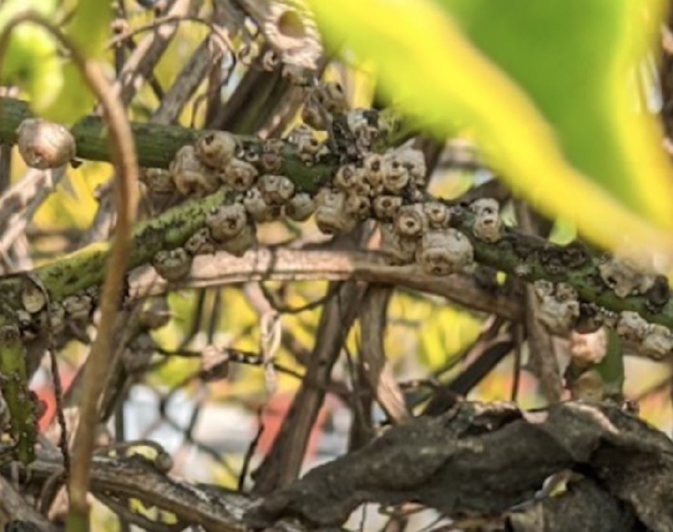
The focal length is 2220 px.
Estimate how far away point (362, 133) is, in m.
0.20
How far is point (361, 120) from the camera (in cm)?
20.2
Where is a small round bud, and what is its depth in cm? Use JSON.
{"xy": [44, 143], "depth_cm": 18.6}
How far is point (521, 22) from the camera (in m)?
0.10
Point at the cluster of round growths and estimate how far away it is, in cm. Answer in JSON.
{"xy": [330, 203], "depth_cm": 19.6}
